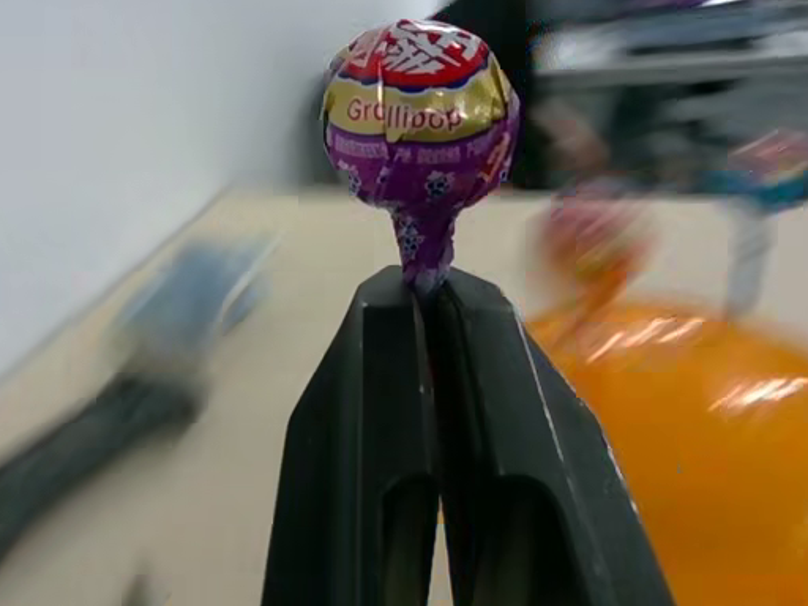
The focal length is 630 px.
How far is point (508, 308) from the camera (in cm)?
8.2
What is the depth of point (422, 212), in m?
0.087
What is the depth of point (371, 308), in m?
0.081
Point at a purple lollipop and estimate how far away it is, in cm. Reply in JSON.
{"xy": [418, 120], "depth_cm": 8.4}
